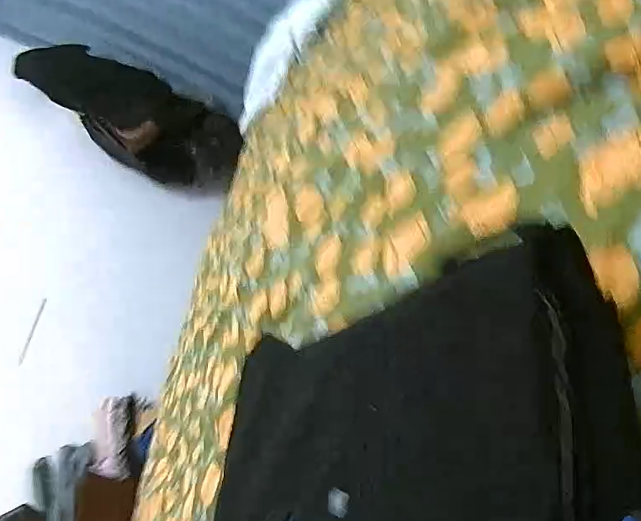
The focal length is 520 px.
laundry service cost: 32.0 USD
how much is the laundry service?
The laundry service costs 32.0 USD.
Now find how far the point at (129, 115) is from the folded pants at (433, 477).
about 263.0cm
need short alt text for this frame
Folded black garment on patterned bed
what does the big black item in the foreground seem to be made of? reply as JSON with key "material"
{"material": "fabric"}
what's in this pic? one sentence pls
A tilted, slightly blurry view of a room shows a folded black garment lying on a patterned bed cover, with dark items and a pile of stuff in the background.
